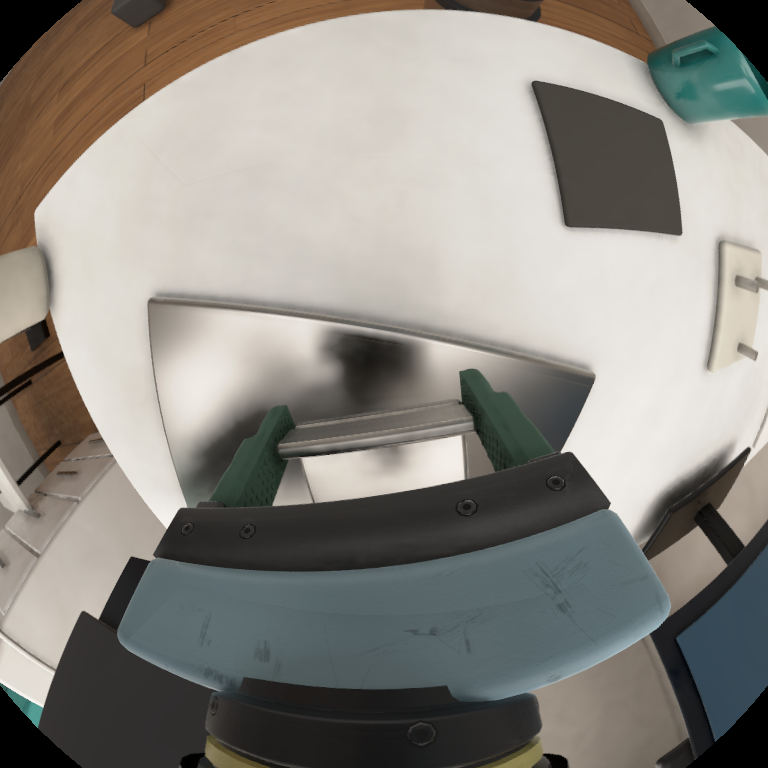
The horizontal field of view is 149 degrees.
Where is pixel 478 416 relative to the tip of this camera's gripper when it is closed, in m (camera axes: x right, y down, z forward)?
(0.044, 0.003, -0.035)

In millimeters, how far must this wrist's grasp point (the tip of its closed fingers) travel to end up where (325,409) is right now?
83

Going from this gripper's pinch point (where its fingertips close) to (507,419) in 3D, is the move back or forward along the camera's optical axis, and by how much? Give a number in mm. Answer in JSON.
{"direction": "back", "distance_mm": 53}

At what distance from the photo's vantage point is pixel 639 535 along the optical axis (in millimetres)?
393

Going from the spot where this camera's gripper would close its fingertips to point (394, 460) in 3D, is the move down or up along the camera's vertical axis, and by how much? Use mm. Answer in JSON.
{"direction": "down", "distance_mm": 28}

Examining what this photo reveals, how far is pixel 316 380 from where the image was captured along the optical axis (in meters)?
0.21

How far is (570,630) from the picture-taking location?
0.03 meters

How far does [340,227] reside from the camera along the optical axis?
0.587 ft

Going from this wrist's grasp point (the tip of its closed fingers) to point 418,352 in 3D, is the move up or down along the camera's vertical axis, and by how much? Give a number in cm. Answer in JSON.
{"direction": "up", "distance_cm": 3.3}

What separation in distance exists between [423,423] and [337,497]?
2.73 inches

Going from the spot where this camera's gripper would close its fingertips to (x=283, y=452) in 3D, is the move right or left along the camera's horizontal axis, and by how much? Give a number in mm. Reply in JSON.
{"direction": "left", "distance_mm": 39}

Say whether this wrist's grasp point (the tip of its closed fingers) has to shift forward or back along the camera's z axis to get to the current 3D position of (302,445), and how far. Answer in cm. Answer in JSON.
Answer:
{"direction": "back", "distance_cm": 3.1}

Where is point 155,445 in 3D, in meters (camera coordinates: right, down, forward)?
(-0.255, 0.069, 0.255)

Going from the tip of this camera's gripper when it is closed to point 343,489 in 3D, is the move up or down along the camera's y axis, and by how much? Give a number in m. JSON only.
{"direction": "down", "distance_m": 0.046}

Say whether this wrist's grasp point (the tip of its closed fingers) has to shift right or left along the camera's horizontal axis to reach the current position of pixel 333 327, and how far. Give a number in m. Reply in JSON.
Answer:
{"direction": "left", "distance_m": 0.029}

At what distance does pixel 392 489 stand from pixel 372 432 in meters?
0.05

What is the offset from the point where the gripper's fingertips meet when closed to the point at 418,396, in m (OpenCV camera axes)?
(0.031, -0.001, 0.069)

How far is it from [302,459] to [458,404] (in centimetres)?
8.5

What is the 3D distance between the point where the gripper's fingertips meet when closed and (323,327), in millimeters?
76

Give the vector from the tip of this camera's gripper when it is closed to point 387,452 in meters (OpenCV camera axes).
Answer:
(0.007, 0.024, -0.006)
